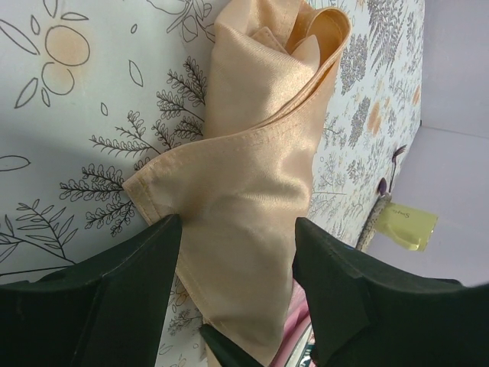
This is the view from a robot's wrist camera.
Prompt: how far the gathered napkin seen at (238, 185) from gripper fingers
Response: 0.022m

